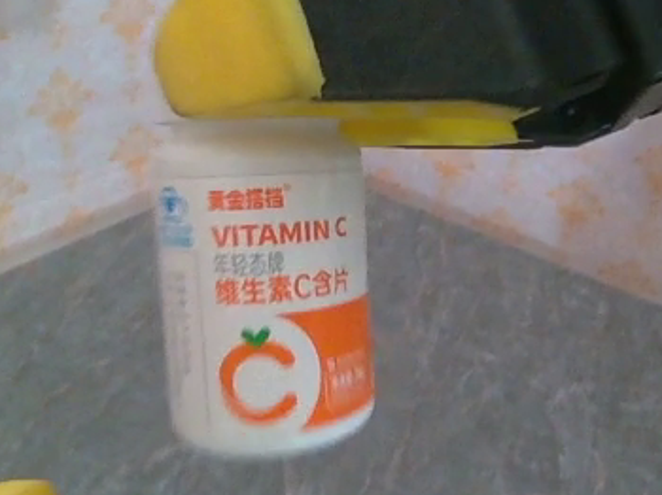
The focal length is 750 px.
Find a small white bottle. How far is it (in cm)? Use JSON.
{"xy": [261, 197], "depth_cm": 13.7}
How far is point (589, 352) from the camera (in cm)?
57.2
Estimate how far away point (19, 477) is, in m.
0.40
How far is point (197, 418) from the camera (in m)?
0.14
